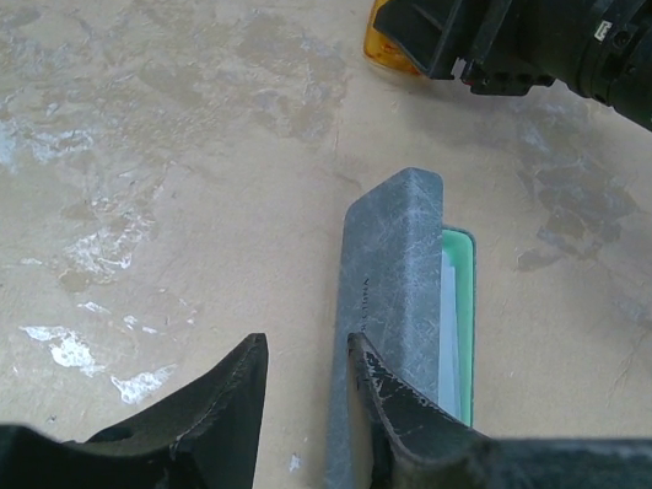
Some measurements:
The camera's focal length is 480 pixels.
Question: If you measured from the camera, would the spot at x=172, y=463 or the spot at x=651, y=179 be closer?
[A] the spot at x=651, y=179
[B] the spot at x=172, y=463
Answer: B

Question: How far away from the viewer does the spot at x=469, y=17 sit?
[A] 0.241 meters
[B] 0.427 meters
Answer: A

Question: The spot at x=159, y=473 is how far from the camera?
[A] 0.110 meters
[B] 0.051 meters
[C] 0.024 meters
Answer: B

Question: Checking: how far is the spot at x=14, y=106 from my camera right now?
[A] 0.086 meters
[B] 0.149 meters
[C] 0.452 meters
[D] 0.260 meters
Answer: D

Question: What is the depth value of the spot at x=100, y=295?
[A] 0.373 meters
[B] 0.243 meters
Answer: B

